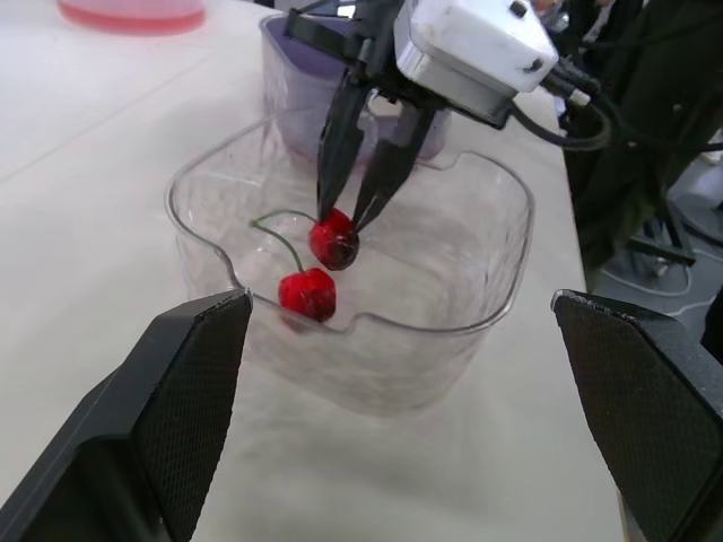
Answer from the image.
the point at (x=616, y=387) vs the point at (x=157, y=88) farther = point at (x=157, y=88)
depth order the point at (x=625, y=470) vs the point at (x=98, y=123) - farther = point at (x=98, y=123)
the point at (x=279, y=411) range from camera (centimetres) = 20
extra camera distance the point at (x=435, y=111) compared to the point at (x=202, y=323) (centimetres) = 14
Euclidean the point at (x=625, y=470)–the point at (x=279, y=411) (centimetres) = 16
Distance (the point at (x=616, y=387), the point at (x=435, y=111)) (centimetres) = 17
